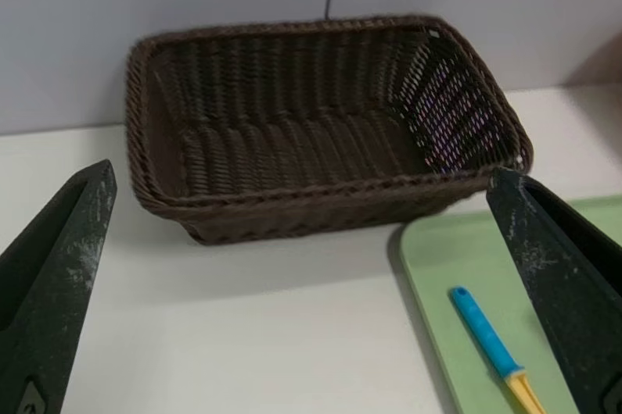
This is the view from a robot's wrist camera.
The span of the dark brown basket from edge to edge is 0.191 metres.
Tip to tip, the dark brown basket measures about 0.302 metres.
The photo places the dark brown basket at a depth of 0.520 metres.
